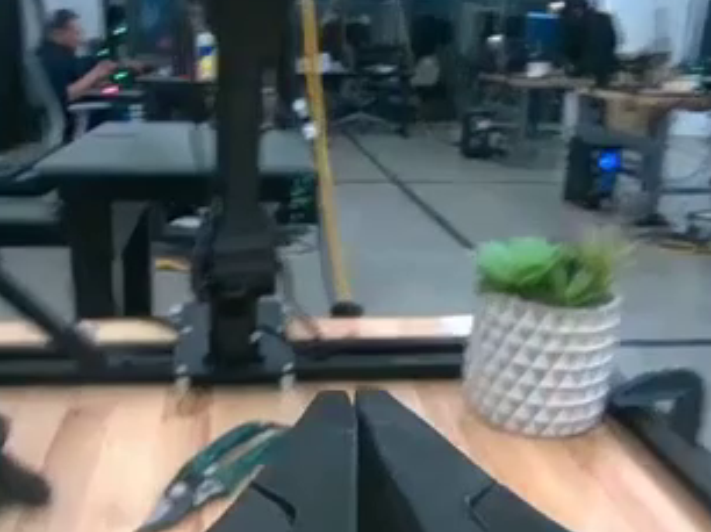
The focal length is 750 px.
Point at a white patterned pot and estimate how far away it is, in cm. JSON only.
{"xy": [542, 349], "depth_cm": 65.8}
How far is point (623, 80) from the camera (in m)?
5.582
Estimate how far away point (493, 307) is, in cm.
68.7
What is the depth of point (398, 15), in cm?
650.3
